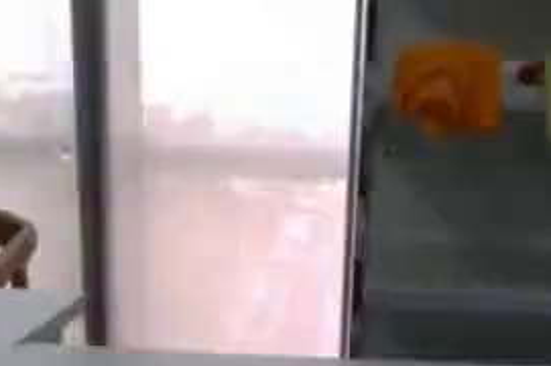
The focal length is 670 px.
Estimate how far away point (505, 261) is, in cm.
143.9
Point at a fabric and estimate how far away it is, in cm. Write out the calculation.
Position in the image: (446, 70)
Edges: (395, 89), (501, 89)
Size in pixels = 501 − 395 = 106 px
Actual size ≈ 17.8 cm
Distance from the camera = focal length × actual size ÷ size in pixels = 670 × 17.8 ÷ 106 = 112.5 cm
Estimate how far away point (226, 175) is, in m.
1.748
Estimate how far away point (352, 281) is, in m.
1.103
